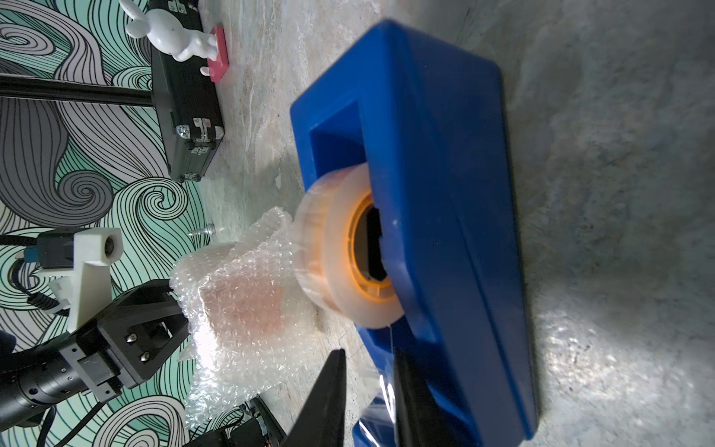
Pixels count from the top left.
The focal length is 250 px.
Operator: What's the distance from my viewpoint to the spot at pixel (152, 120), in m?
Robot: 0.708
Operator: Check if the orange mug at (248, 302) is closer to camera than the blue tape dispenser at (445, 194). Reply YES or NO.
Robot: NO.
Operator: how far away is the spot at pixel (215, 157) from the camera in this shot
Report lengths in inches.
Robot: 19.6
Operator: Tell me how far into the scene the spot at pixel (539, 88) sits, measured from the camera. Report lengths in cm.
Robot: 9.5
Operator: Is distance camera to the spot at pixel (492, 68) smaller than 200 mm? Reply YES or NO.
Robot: YES.
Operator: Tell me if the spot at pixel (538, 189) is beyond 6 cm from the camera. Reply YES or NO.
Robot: YES.
